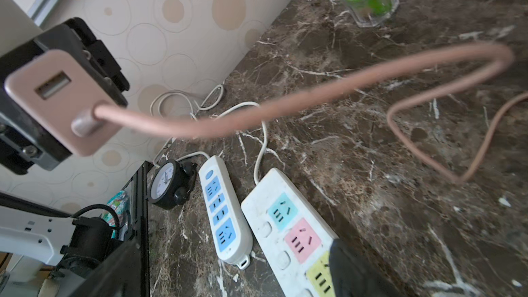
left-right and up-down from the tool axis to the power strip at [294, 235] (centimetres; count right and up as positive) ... 7.0, -14.0
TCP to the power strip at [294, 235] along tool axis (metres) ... 0.121
